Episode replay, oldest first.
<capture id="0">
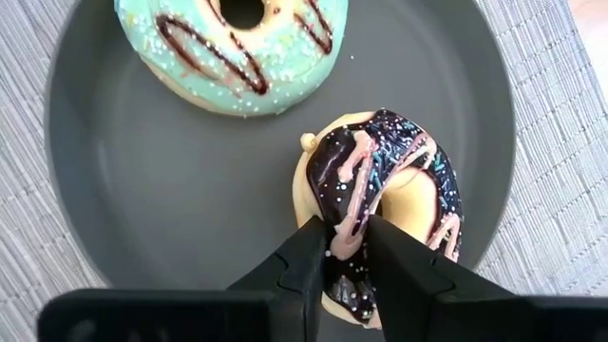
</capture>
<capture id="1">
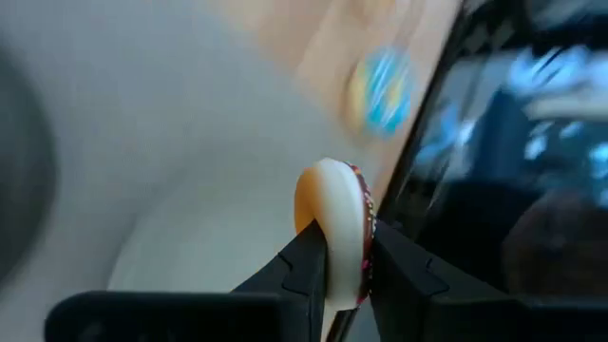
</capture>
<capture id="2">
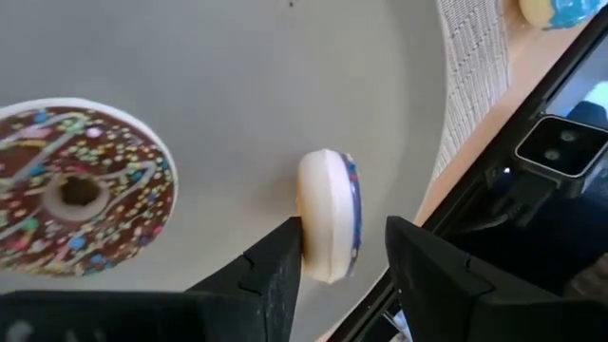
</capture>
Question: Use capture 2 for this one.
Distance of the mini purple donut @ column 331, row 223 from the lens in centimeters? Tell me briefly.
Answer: 10.0 centimeters, roughly.

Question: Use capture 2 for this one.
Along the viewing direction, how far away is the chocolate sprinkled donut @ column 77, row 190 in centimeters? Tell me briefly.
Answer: Somewhere near 7.9 centimeters.

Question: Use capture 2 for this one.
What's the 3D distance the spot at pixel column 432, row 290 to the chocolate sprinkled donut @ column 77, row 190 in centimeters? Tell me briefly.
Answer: The distance is about 9.1 centimeters.

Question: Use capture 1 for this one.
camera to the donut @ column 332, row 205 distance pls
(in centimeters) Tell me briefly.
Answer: It's 8.9 centimeters away.

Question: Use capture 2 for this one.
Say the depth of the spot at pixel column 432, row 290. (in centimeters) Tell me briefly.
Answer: The depth is 6.9 centimeters.

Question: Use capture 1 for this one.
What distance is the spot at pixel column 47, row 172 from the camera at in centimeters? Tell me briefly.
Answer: 15.4 centimeters, roughly.

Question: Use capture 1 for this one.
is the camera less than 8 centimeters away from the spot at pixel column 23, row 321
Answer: Nope.

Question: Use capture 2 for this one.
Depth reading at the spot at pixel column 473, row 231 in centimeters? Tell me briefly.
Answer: Its depth is about 23.3 centimeters.

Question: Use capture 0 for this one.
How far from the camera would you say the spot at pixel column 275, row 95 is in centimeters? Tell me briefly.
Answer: About 11.5 centimeters from the camera.

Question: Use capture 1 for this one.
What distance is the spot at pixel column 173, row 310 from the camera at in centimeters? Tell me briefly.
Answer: About 3.4 centimeters from the camera.

